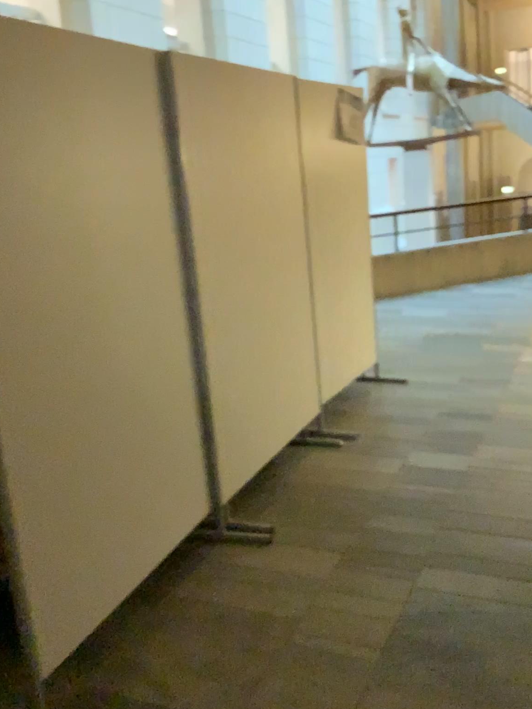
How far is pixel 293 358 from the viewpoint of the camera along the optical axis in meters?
3.89

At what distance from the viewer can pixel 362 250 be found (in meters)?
4.86

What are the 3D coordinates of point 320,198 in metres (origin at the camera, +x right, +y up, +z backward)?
(0.31, 0.89, -4.26)

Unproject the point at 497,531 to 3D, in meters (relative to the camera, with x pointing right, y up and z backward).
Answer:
(0.91, -0.70, -2.98)

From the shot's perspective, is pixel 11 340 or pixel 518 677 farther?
pixel 518 677

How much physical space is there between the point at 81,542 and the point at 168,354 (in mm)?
773

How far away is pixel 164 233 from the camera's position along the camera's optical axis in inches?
108

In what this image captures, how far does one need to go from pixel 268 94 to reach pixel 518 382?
95.6 inches

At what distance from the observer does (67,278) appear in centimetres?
221

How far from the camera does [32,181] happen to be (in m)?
2.05

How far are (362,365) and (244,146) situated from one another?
2040 millimetres

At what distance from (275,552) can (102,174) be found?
1.59 meters

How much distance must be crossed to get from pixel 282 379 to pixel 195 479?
0.91 metres

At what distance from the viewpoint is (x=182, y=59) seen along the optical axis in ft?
9.18

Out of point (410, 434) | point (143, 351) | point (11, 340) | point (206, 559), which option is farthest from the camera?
point (410, 434)

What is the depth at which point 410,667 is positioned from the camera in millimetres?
2251

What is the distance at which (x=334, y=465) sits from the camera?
3.78 meters

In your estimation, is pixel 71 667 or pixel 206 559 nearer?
pixel 71 667

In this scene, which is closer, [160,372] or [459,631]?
[459,631]

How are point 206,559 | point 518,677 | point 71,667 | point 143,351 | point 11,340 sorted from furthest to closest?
point 206,559, point 143,351, point 71,667, point 518,677, point 11,340

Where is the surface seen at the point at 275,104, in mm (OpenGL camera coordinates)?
(47, 1227, -3635)

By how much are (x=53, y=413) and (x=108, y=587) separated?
656mm

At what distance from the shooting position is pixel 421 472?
3.60 metres
